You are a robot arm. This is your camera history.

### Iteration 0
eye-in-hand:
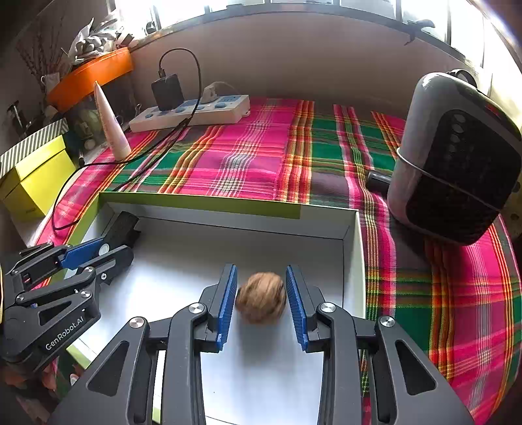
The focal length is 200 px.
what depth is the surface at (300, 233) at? 14.5 centimeters.

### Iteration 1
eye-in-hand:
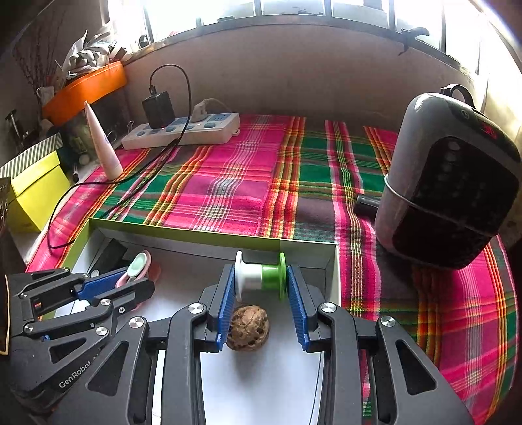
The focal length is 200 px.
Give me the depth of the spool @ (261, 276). 11.8 centimeters.
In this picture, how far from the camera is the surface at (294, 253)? 13.2 centimeters.

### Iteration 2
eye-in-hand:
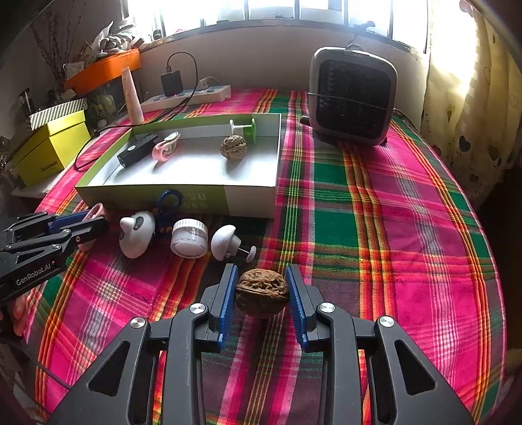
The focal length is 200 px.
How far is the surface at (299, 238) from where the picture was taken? 15.3 centimeters.
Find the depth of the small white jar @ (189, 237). 12.9 centimeters.
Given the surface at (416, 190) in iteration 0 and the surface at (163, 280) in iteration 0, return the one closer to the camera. The surface at (416, 190) in iteration 0.
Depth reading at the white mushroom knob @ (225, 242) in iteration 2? 12.9 centimeters.
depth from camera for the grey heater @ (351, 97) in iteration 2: 19.7 centimeters.
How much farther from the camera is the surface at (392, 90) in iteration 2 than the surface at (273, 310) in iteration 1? 4.0 centimeters.
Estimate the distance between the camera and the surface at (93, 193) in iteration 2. 16.7 centimeters.
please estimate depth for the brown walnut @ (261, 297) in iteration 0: 10.1 centimeters.
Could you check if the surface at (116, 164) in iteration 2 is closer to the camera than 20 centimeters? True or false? False.
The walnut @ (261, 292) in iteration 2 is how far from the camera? 10.0 centimeters.
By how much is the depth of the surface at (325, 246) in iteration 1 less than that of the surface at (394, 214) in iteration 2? 4.3 centimeters.
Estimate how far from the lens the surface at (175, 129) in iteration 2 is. 25.8 centimeters.
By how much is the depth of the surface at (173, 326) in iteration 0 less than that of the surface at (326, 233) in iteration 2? 9.1 centimeters.
